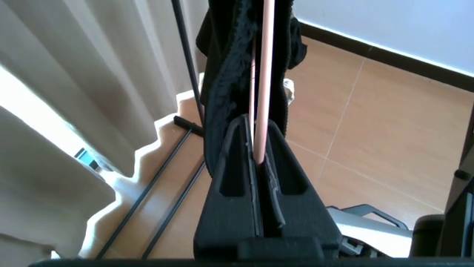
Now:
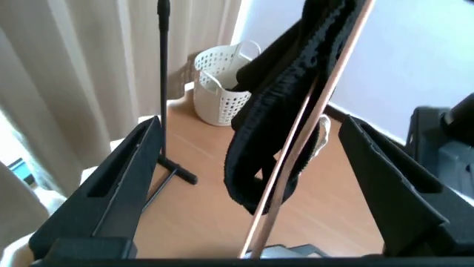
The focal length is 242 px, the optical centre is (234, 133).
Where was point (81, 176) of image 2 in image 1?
[134, 156]
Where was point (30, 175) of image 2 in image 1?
[93, 161]
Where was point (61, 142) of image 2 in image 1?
[109, 127]
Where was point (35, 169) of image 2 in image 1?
[94, 154]
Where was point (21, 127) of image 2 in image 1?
[70, 119]
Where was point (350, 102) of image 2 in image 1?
[407, 40]
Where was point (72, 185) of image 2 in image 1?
[128, 165]
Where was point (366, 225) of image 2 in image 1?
[434, 179]
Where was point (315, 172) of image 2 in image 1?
[368, 127]
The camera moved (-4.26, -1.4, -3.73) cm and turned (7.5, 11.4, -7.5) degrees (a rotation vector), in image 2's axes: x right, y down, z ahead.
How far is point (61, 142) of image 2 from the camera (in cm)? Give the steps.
In image 1: (109, 127)
Lens distortion: small
With the camera's turn undone = (109, 127) rotated by (-7.5, -11.4, 7.5) degrees = (40, 138)
Disparity in x = 40 - 61 = -21 px
Pixels from centre = 40 - 234 = -194 px
Depth = (focal length * move right - pixels from centre * move ahead) / disparity = (242 * (-4.26) - (-194) * (-3.73)) / (-21) = (-1030.92 - 723.62) / (-21) = -1754.54 / (-21) = 83.5 cm
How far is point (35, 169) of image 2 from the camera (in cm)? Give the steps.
In image 1: (94, 154)
Lens distortion: small
With the camera's turn undone = (94, 154) rotated by (-7.5, -11.4, 7.5) degrees = (13, 167)
Disparity in x = 13 - 35 = -22 px
Pixels from centre = 13 - 234 = -221 px
Depth = (focal length * move right - pixels from centre * move ahead) / disparity = (242 * (-4.26) - (-221) * (-3.73)) / (-22) = (-1030.92 - 824.33) / (-22) = -1855.25 / (-22) = 84.3 cm
